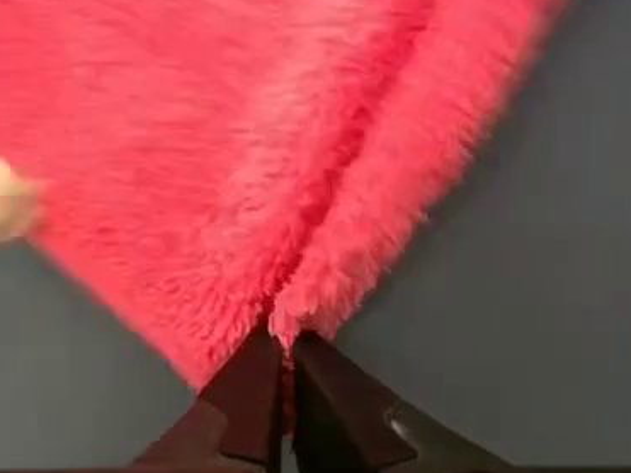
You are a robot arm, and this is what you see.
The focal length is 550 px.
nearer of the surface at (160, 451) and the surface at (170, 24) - the surface at (160, 451)
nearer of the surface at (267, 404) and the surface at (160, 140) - the surface at (267, 404)
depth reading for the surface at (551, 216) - 116 millimetres
